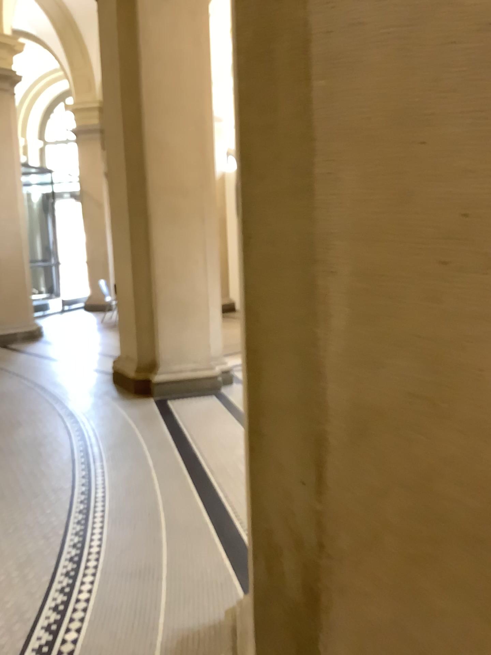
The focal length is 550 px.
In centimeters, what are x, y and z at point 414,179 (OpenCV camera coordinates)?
(27, -23, 88)

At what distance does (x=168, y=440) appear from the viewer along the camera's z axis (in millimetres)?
4176

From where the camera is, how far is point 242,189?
123cm

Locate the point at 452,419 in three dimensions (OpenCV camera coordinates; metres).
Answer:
(0.35, 0.16, 0.93)

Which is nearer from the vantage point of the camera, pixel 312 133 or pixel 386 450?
pixel 386 450

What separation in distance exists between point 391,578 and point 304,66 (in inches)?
38.4

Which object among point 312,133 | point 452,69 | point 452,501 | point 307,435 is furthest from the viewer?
point 307,435

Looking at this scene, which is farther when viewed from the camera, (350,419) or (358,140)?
(350,419)

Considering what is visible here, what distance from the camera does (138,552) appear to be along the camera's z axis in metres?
2.67

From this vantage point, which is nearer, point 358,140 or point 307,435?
point 358,140

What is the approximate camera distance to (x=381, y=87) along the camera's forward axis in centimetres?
87

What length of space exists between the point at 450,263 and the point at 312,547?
703 mm

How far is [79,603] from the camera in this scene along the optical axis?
231cm

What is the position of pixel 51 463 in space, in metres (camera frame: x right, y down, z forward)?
(-1.34, 0.94, 3.79)

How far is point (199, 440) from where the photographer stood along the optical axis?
4172 mm

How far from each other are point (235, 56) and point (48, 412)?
14.1 ft

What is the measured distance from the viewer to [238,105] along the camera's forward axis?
3.85 ft

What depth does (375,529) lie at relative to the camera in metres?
0.99

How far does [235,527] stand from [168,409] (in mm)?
2162

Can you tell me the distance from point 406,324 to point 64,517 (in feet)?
8.83

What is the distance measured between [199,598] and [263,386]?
150 cm

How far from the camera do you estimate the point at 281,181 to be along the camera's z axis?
3.70 ft

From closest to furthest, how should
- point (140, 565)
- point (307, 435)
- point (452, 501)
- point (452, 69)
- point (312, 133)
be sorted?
1. point (452, 69)
2. point (452, 501)
3. point (312, 133)
4. point (307, 435)
5. point (140, 565)
